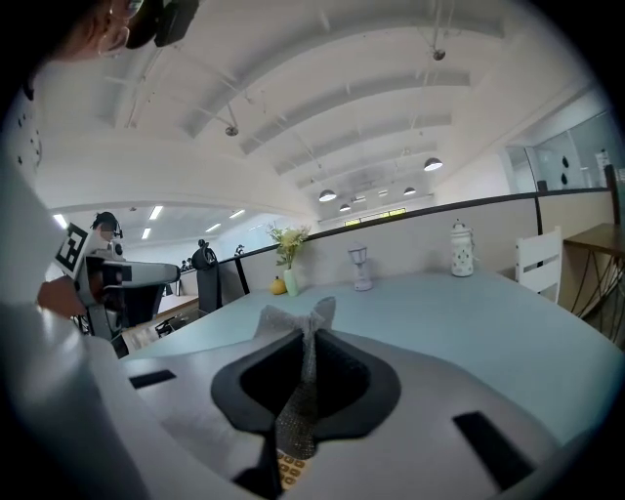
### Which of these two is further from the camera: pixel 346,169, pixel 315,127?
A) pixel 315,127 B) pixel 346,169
B

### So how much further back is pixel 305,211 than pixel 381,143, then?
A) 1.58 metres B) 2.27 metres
B

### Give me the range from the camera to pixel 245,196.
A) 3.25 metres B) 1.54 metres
A

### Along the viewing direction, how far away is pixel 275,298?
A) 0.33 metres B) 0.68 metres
B

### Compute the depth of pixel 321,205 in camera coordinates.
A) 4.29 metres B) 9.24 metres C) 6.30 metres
C

